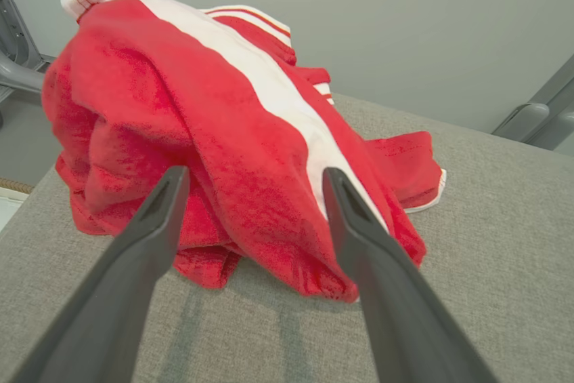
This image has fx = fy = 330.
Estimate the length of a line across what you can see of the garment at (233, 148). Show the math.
Real size ≈ 23.5 cm
Edges: (44, 108), (441, 193)
Size in the image = √((441 − 44)² + (193 − 108)²) = 406 px
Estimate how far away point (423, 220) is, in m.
0.217
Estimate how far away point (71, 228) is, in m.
0.213
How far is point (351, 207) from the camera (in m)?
0.087
